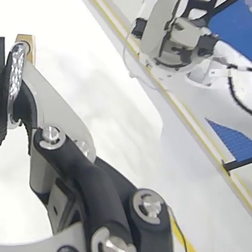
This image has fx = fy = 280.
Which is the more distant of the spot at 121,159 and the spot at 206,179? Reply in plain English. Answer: As for the spot at 121,159 and the spot at 206,179, the farther away is the spot at 206,179.
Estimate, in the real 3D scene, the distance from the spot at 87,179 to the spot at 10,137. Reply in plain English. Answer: The segment joining the spot at 87,179 and the spot at 10,137 has a length of 25.3 centimetres.
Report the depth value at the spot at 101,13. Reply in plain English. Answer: The depth of the spot at 101,13 is 293.1 centimetres.
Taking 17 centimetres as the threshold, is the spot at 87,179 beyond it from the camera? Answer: No.
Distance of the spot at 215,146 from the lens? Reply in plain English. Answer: The spot at 215,146 lies at roughly 375.8 centimetres from the camera.
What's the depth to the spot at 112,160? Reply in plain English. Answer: The distance from the camera to the spot at 112,160 is 49.6 centimetres.
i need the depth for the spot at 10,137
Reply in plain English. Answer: The camera sees the spot at 10,137 at a depth of 31.0 centimetres.
